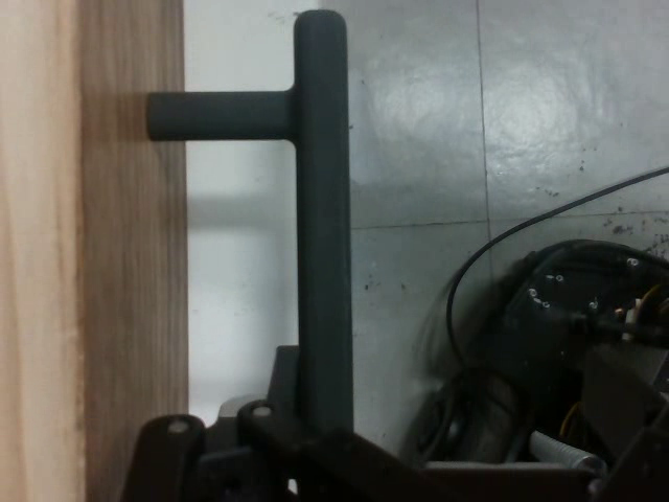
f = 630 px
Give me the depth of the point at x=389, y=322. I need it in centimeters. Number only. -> 39.8
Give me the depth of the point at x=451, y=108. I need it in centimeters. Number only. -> 39.9
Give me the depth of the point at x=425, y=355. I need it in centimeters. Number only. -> 40.0
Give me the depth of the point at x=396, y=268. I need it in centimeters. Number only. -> 39.9
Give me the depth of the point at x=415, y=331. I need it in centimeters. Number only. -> 40.0
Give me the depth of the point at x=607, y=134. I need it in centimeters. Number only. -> 40.4
